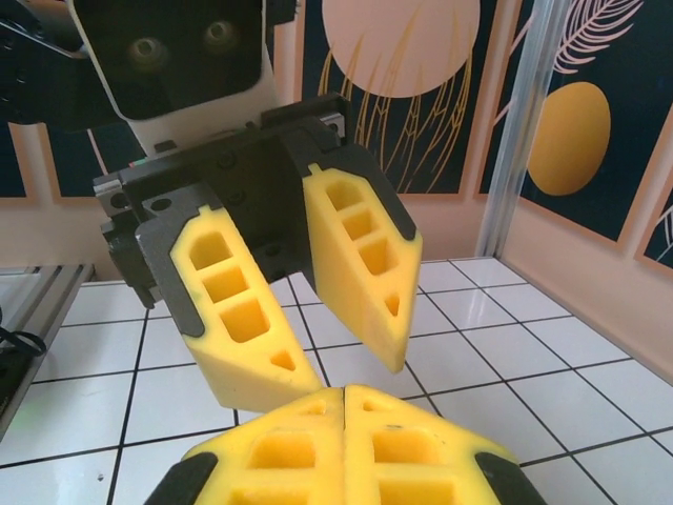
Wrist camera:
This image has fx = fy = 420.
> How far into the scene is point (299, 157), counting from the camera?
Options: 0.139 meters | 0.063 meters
0.139 meters
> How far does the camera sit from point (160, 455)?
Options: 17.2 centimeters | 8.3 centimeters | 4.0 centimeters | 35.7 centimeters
35.7 centimeters
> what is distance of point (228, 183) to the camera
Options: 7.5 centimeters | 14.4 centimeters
14.4 centimeters
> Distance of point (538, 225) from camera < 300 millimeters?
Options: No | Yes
No
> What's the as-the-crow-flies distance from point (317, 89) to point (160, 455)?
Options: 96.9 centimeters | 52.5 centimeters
52.5 centimeters
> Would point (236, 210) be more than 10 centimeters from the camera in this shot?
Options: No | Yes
Yes
